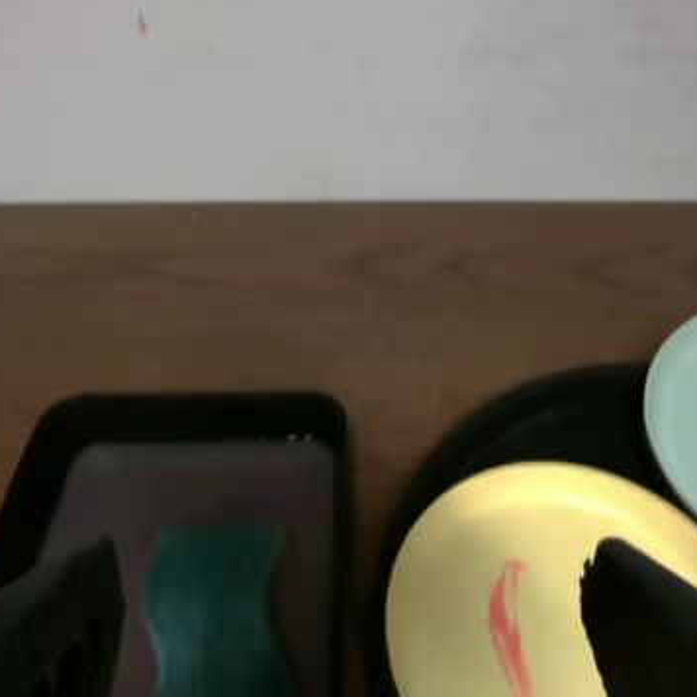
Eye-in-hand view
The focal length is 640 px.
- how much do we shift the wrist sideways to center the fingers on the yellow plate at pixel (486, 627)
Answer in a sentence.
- The sideways correction needed to align the end effector with the yellow plate at pixel (486, 627) is 2.7 inches right.
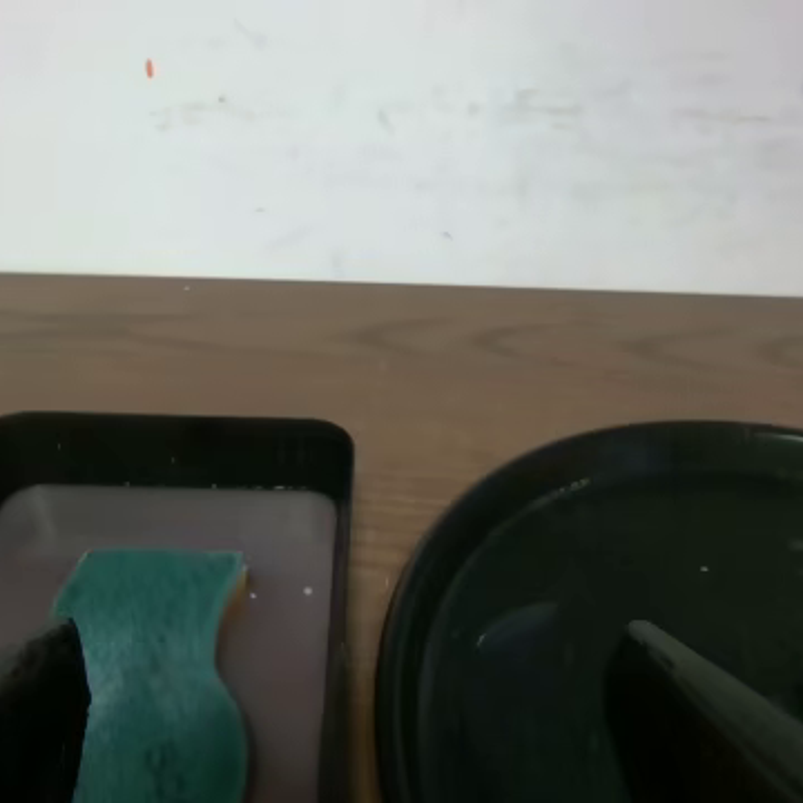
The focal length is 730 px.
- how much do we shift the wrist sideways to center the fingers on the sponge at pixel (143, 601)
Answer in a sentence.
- The sideways correction needed to align the end effector with the sponge at pixel (143, 601) is 3.0 inches left.
